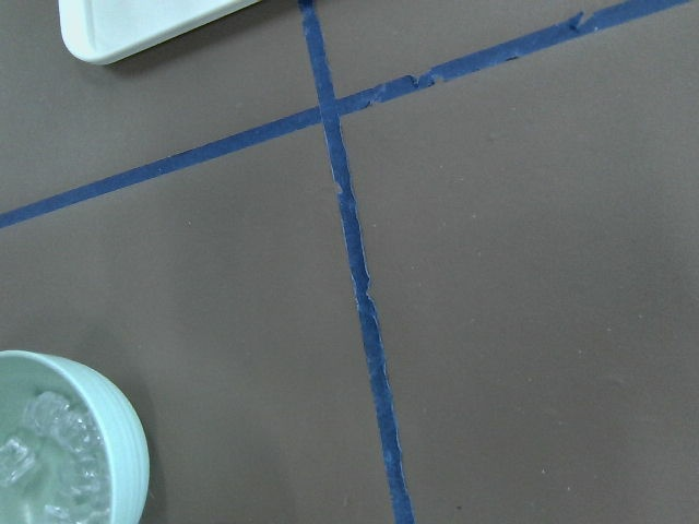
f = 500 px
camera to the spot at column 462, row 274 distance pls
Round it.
0.25 metres

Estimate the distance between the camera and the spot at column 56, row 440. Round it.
0.30 metres

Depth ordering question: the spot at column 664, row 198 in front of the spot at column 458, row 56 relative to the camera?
yes

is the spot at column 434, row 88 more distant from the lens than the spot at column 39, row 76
no

